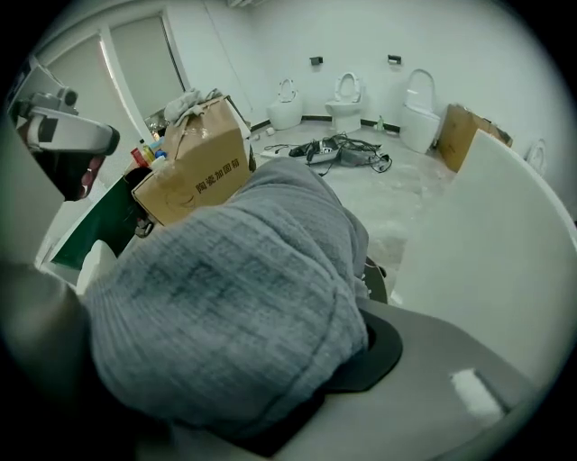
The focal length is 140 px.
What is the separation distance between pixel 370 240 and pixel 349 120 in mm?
1673

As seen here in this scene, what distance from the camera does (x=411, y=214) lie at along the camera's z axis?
63.6cm

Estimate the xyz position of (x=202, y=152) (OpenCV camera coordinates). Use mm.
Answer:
(-499, -420, 651)

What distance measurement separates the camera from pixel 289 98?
167.2cm

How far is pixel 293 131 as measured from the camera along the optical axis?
1802 mm

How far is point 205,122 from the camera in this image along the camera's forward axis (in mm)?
594

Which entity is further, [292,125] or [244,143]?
[292,125]

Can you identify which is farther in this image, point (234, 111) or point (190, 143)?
point (234, 111)

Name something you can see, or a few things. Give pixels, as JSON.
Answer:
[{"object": "cloth", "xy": [234, 307]}]

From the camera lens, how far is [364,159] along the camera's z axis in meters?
0.938

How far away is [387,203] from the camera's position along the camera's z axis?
28.15 inches

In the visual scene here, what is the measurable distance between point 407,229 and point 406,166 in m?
0.751

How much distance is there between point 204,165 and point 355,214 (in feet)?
3.024

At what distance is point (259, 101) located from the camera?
198.9 cm

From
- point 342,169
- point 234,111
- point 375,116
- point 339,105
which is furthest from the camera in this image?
point 375,116

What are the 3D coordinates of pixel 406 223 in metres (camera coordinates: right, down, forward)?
(0.638, -0.010, 0.610)

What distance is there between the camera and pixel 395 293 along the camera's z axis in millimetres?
438

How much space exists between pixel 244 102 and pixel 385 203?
2670mm
